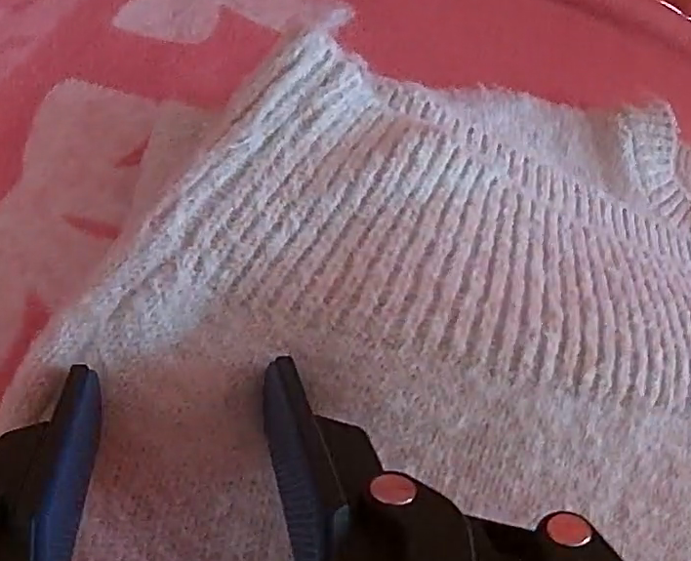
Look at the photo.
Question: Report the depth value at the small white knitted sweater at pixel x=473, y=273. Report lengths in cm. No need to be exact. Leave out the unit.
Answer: 15

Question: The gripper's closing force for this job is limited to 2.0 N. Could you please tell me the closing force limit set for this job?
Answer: 2.0 N

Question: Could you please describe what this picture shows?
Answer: A pale knitted garment with a ribbed section lies on a red and pink patterned surface, with dark gripper jaws reaching in from the bottom of the view.

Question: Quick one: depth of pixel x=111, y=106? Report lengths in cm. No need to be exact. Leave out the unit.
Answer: 17

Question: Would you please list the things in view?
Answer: Pale knitted garment, patterned red surface, gripper jaws

